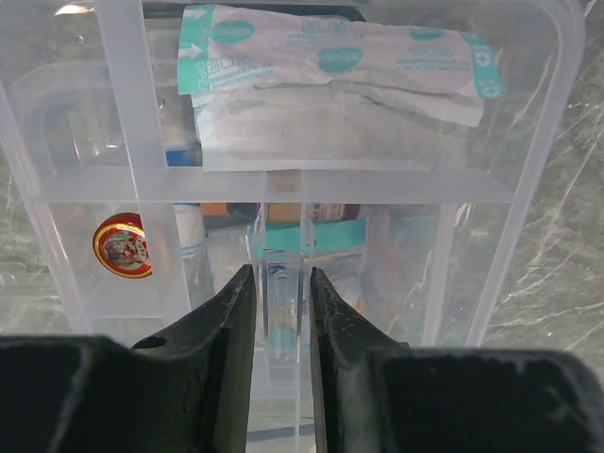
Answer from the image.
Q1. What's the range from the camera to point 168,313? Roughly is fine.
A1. 170 millimeters

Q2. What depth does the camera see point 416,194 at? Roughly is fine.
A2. 137 millimeters

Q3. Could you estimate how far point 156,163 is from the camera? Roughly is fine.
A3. 137 millimeters

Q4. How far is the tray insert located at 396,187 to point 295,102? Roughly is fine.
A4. 48 millimeters

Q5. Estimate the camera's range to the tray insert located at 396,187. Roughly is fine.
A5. 137 millimeters

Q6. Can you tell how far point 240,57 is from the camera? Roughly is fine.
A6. 114 millimeters

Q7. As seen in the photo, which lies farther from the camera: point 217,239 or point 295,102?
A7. Point 217,239

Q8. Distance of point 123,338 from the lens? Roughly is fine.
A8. 294 millimeters

